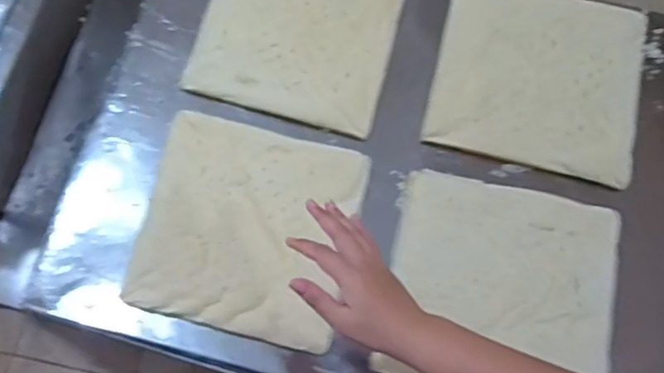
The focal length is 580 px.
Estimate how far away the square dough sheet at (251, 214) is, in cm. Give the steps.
Opposite edges: (122, 282), (332, 334)
Actual size: about 25.7 cm
Apparent size = sqrt((332 - 122)^2 + (334 - 282)^2) = 216 px
Depth = focal length * actual size / apparent size = 580 * 25.7 / 216 = 69.0 cm
